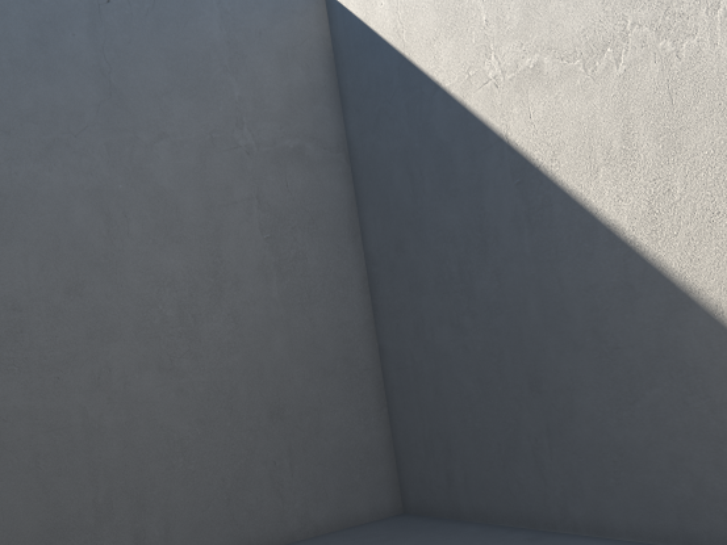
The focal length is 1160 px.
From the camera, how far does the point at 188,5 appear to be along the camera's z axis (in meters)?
5.69

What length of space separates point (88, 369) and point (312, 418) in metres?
1.15

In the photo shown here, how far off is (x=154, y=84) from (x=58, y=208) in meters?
0.77

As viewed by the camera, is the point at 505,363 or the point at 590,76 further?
the point at 505,363

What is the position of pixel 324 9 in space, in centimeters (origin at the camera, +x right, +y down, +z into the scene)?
(-20, -137, 607)

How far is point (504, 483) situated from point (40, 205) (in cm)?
242

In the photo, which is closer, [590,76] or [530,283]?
[590,76]

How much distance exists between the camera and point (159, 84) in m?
5.57

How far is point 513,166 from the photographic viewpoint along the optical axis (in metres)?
4.90

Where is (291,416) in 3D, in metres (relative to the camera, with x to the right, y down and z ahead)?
(-0.35, 0.71, 5.72)

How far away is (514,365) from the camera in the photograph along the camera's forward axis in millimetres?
5043

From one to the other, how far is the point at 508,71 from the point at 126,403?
2.26 m

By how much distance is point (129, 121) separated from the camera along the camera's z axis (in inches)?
216

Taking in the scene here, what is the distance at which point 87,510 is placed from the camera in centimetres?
518

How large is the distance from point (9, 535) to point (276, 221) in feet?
6.30

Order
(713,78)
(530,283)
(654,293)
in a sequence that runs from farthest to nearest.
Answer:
1. (530,283)
2. (654,293)
3. (713,78)

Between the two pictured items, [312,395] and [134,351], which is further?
[312,395]

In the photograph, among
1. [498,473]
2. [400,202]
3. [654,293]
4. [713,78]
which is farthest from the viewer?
[400,202]

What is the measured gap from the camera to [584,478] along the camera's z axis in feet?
15.5

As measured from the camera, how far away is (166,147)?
5555mm

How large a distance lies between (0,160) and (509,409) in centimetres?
249

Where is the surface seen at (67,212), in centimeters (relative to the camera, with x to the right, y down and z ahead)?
(-133, -27, 529)

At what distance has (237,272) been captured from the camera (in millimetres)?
5666
